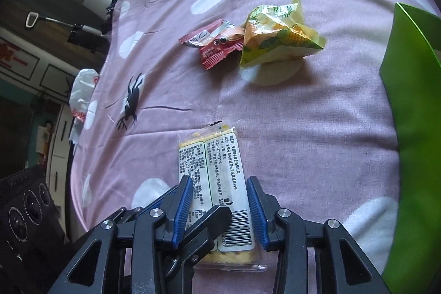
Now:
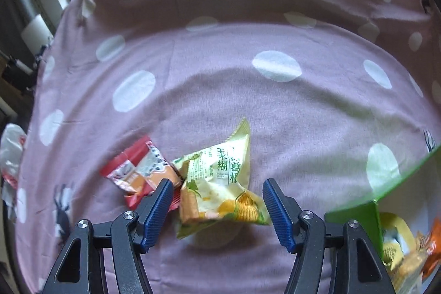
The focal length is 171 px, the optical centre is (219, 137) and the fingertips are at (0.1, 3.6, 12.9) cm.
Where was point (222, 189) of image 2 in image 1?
[277, 19]
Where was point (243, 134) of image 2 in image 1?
[296, 2]
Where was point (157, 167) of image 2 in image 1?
[229, 26]
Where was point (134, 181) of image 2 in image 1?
[207, 41]
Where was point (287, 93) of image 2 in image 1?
out of view
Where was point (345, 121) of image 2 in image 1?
[388, 15]
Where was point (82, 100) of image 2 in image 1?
[162, 17]
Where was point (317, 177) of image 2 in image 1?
[366, 41]
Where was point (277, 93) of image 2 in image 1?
out of view
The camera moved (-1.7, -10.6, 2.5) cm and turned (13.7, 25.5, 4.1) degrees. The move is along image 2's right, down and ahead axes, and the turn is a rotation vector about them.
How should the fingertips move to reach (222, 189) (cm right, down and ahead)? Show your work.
In image 1: (277, 19)
Lens distortion: too large to triangulate
Depth: about 11.5 cm
Right of the camera: about 0.2 cm
Down from the camera: about 3.7 cm
From the fingertips = (right, down, depth) - fingertips = (0.2, 3.7, 11.5) - (0.1, 3.6, 12.9) = (0.1, 0.1, -1.4) cm
Would closing now pinch that exact spot? yes
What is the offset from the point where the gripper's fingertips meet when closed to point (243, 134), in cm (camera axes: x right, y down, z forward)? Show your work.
In image 1: (296, 2)
Lens distortion: too large to triangulate
Depth: about 14.8 cm
Right of the camera = (x - centre x) * depth / focal length = (243 - 219) * 14.8 / 171 = 2.1 cm
Down from the camera = (y - centre y) * depth / focal length = (134 - 137) * 14.8 / 171 = -0.3 cm
From the fingertips = (right, down, depth) - fingertips = (2.1, -0.3, 14.8) - (0.1, 3.6, 12.9) = (2.0, -3.9, 1.9) cm
Would closing now pinch that exact spot? no
